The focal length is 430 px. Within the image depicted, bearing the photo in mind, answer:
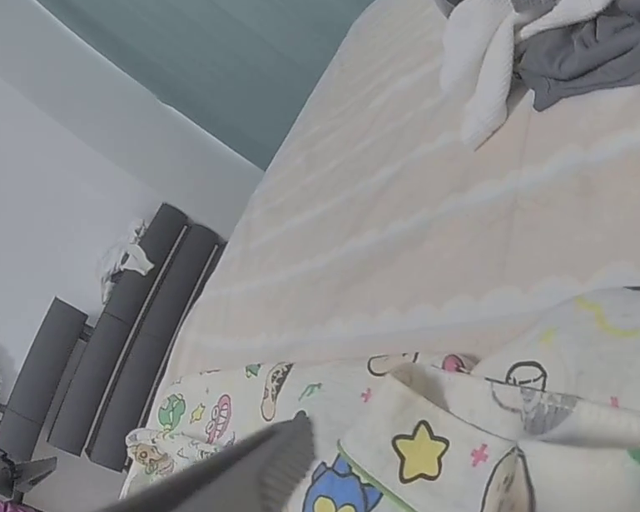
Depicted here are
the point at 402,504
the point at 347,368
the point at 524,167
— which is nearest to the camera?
the point at 402,504

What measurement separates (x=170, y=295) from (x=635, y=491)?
7.319ft

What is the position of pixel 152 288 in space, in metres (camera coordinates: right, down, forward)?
(-0.797, 0.158, 2.124)

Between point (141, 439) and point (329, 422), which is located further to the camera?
point (141, 439)

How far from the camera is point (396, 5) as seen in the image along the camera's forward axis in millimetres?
855

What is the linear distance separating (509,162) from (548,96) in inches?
1.99

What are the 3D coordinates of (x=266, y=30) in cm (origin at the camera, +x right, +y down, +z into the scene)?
(-27.1, -92.0, 172.8)

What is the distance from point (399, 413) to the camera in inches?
6.47

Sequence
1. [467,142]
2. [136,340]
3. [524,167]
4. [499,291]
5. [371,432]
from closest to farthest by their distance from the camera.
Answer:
1. [371,432]
2. [499,291]
3. [524,167]
4. [467,142]
5. [136,340]

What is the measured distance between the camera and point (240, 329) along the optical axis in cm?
51.8

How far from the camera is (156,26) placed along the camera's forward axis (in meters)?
1.889

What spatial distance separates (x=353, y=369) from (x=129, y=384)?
192.8cm

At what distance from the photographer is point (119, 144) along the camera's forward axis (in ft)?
7.032

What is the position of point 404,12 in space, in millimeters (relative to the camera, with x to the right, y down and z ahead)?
(137, -467, 750)

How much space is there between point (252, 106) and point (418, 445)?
7.096ft

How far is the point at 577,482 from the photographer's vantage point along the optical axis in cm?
8.5

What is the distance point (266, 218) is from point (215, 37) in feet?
4.936

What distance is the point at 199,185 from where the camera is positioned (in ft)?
7.645

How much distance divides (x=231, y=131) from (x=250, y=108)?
21.8 centimetres

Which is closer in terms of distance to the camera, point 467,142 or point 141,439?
point 467,142

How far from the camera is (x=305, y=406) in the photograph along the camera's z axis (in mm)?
260

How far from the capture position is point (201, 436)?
42.0cm

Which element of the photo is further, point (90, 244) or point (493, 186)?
point (90, 244)
